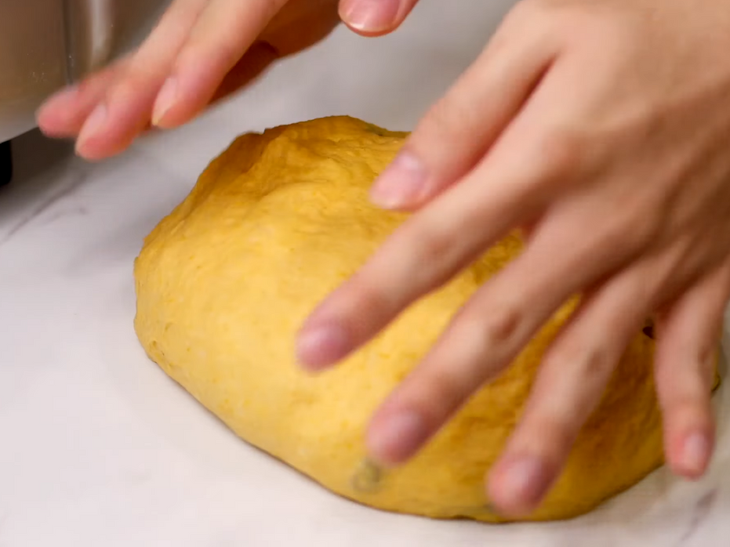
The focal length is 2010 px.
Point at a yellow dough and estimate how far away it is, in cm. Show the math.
Location: (281, 277)
Opposite edges: (170, 215), (612, 493)
Size in pixels = √((612 - 170)² + (493 - 215)²) = 522 px
True size ≈ 15.0 cm
Depth = focal length · true size / size in pixels = 2010 · 15.0 / 522 = 57.8 cm
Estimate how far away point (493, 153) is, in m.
0.514
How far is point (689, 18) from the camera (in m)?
0.536
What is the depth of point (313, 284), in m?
0.577
